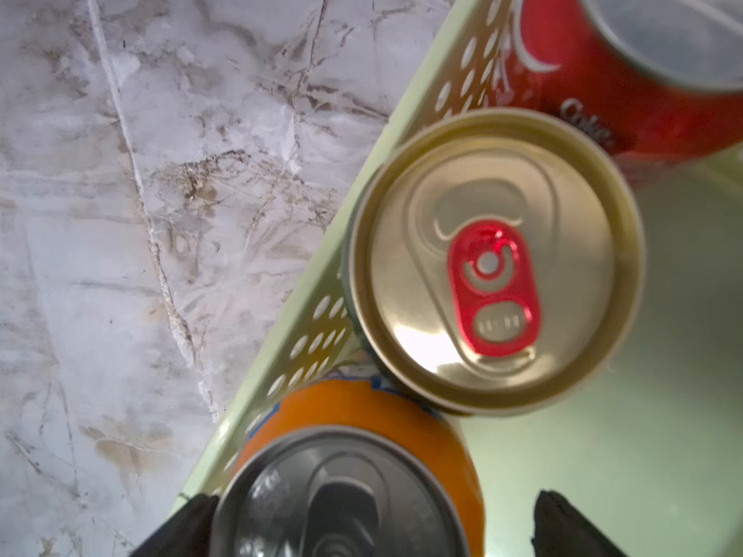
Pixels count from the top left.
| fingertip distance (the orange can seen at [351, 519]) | 0.022 m |
